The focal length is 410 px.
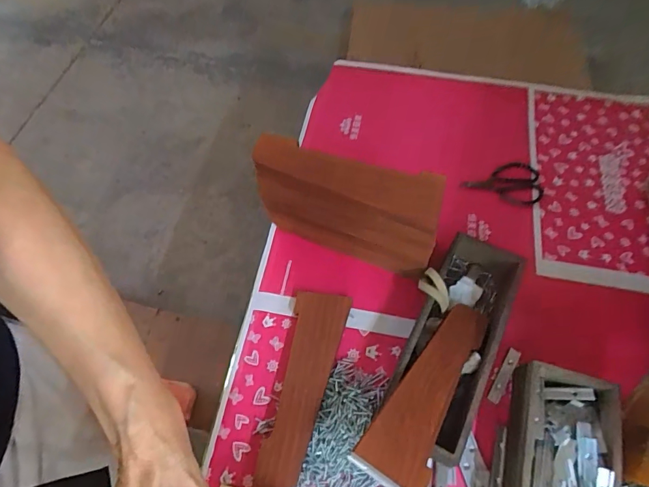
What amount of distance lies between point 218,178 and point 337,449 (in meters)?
1.20

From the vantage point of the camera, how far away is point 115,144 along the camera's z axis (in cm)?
160.3

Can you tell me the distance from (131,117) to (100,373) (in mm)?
1653

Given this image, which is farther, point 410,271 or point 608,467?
point 410,271

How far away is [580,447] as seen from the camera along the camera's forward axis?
1.496 feet

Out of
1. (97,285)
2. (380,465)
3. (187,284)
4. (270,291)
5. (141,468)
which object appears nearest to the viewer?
(141,468)

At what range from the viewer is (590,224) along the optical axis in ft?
2.17

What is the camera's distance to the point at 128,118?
163.8cm

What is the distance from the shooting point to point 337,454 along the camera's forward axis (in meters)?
0.50

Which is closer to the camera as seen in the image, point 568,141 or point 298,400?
point 298,400

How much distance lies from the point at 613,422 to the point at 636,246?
306 millimetres

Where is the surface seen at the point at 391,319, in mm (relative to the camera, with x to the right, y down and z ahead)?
(95, 109, 588)

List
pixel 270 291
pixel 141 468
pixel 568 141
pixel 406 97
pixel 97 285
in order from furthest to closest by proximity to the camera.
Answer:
1. pixel 406 97
2. pixel 568 141
3. pixel 270 291
4. pixel 97 285
5. pixel 141 468

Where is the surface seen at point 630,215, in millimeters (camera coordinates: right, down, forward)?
(497, -45, 668)

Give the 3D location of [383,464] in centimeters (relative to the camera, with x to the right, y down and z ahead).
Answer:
(5.9, 22.3, 41.4)

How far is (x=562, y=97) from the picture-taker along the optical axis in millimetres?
798

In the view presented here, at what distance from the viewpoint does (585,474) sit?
444 millimetres

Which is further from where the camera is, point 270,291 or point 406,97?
point 406,97

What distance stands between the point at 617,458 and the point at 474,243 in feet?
0.95

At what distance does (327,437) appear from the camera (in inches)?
19.88

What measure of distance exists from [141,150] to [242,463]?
138.6 cm

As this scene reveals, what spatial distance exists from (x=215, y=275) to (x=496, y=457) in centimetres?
107.0

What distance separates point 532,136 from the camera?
0.75 metres
